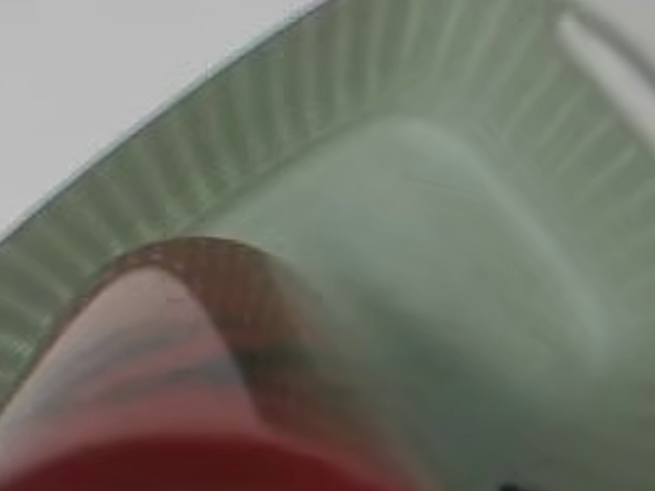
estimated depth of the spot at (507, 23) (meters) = 0.38
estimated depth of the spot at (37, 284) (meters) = 0.35
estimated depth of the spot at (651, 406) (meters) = 0.36
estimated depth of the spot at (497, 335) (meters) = 0.37
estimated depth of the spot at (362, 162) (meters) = 0.38
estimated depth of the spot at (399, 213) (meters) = 0.37
